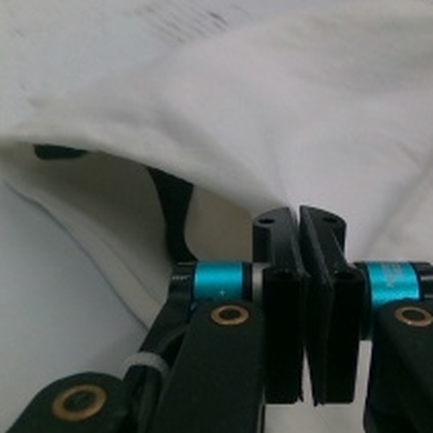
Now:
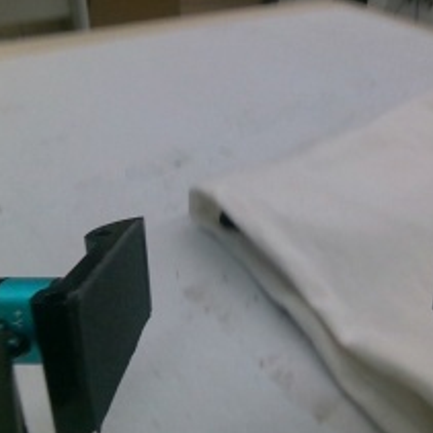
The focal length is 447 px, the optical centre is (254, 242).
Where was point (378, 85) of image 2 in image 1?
out of view
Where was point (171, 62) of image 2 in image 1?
out of view
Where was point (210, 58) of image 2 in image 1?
out of view
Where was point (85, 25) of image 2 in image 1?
out of view
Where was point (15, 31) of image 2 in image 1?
out of view
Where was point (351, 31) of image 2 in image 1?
out of view
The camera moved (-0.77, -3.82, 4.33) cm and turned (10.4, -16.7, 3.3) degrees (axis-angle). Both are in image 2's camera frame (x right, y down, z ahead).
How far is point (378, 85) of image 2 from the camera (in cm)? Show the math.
Match in image 1: out of view, so can't triangulate
Depth by eye ≈ 38.9 cm
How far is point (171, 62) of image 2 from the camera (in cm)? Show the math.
Match in image 1: out of view, so can't triangulate
Depth by eye ≈ 38.1 cm
